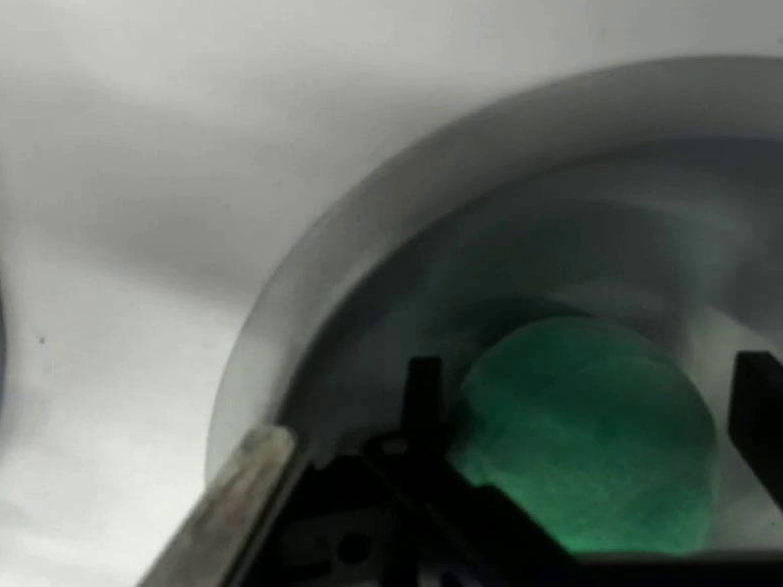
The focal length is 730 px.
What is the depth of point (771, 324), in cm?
14.6
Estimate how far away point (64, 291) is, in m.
0.135
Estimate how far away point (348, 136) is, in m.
0.123
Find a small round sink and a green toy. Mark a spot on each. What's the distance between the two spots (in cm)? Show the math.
Small round sink: pixel (724, 99), depth ≈ 12.2 cm
Green toy: pixel (589, 432), depth ≈ 13.1 cm
Difference in the image plane ≈ 6.1 cm
Depth difference = 13.1 - 12.2 = 0.9 cm
Distance = √(difference in the image plane² + depth difference²) = √(6.1² + 0.9²) = 6.2 cm
